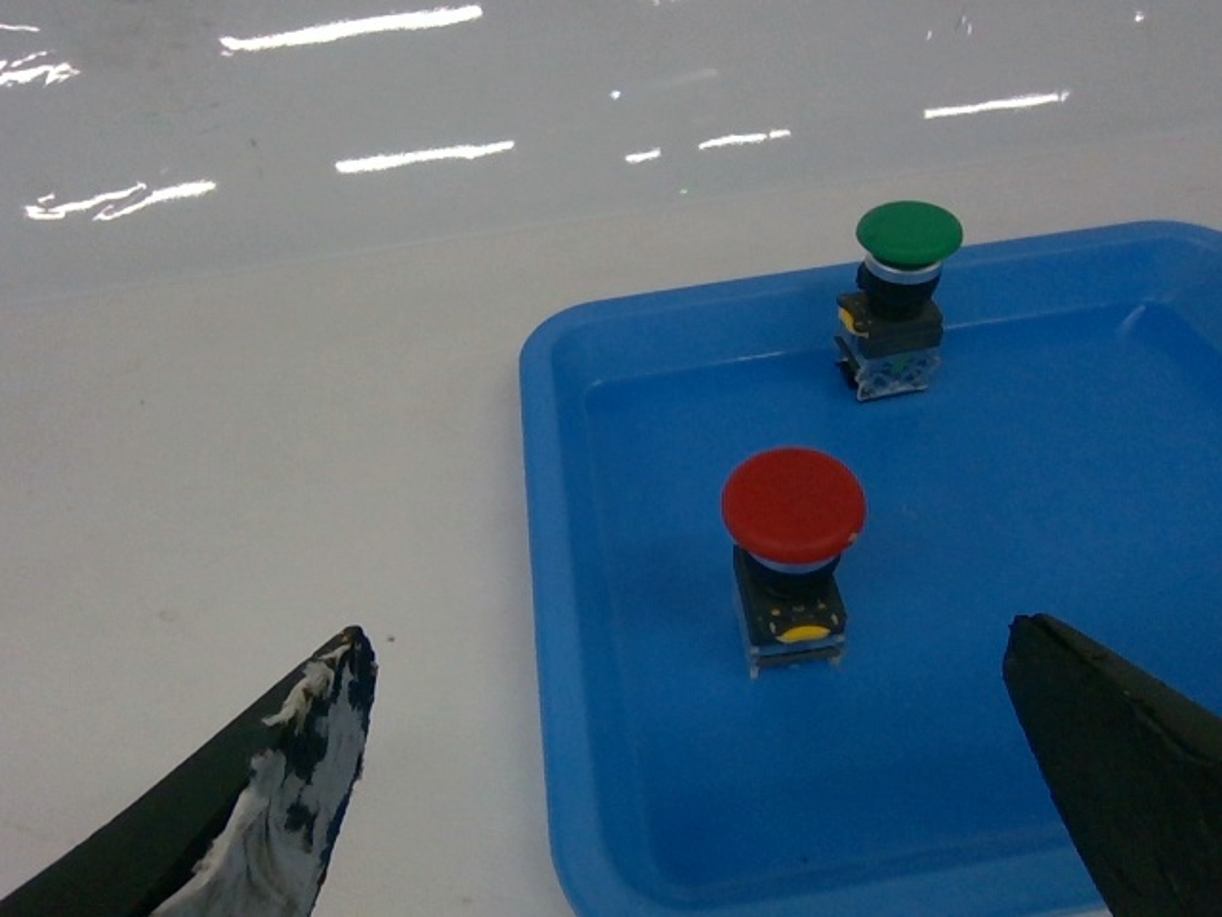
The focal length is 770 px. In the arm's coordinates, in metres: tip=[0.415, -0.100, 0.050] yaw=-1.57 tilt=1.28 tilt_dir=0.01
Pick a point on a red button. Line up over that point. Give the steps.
Red button: pixel (795, 511)
Spot straight below the gripper: below the picture
Offset right in the picture ~ 0.034 m
Offset up in the picture ~ 0.079 m
Picture right, in the arm's axes = (cos(yaw), sin(yaw)) = (cos(-1.57), sin(-1.57)) = (0.001, -1.000)
Picture up, in the arm's axes = (-sin(yaw), cos(yaw)) = (1.000, 0.001)
Move = offset right * picture right + offset up * picture up = 0.034 * (0.001, -1.000) + 0.079 * (1.000, 0.001) = (0.079, -0.034) m
Goal = tip + move = (0.415, -0.100) + (0.079, -0.034) = (0.494, -0.134) m
Distance to move = sqrt(0.079**2 + (-0.034)**2) = 0.086 m
Lined up before the move (within 0.02 m)? 0.086 >= 0.02, so no
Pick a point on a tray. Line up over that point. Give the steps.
Tray: pixel (573, 631)
Spot straight below the gripper: below the picture
Offset right in the picture ~ -0.030 m
Offset up in the picture ~ 0.075 m
Picture right, in the arm's axes = (cos(yaw), sin(yaw)) = (cos(-1.57), sin(-1.57)) = (0.001, -1.000)
Picture up, in the arm's axes = (-sin(yaw), cos(yaw)) = (1.000, 0.001)
Move = offset right * picture right + offset up * picture up = -0.030 * (0.001, -1.000) + 0.075 * (1.000, 0.001) = (0.075, 0.030) m
Goal = tip + move = (0.415, -0.100) + (0.075, 0.030) = (0.490, -0.070) m
Distance to move = sqrt(0.075**2 + 0.030**2) = 0.081 m
Lined up before the move (within 0.02 m)? 0.081 >= 0.02, so no
